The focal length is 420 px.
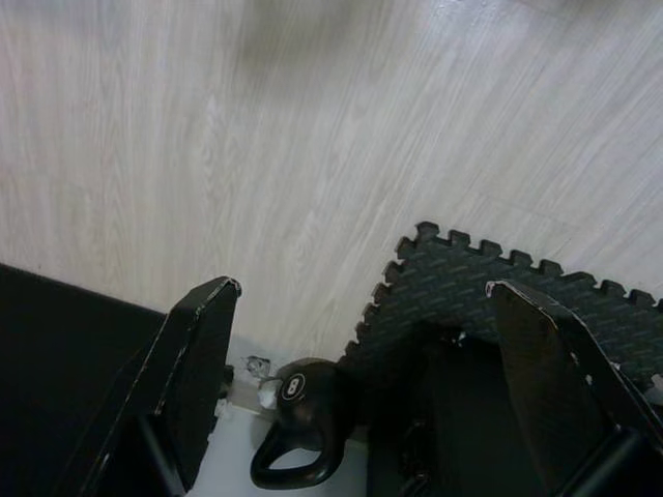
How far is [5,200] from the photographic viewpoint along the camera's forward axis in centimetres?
70.6

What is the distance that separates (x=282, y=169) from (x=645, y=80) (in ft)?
1.474

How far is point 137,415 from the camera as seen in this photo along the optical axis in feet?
0.214

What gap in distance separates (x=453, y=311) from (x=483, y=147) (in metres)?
0.264

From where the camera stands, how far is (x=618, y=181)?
0.536 meters

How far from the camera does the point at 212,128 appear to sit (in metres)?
0.581

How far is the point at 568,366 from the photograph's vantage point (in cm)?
7.6

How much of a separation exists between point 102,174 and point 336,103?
15.24 inches

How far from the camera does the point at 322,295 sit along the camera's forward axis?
722 millimetres

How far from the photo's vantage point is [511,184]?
56.1 centimetres

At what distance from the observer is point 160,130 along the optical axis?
595mm

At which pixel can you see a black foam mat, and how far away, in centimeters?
(456, 278), 63.6 centimeters

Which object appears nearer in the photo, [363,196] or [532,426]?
[532,426]

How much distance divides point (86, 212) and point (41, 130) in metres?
0.140

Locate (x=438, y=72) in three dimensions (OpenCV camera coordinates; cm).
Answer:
(12.2, -20.6, 49.6)

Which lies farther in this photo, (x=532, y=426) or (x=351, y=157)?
(x=351, y=157)

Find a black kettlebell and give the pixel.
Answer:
(301, 419)

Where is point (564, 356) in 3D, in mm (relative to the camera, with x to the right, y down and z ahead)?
(42, 20, 77)
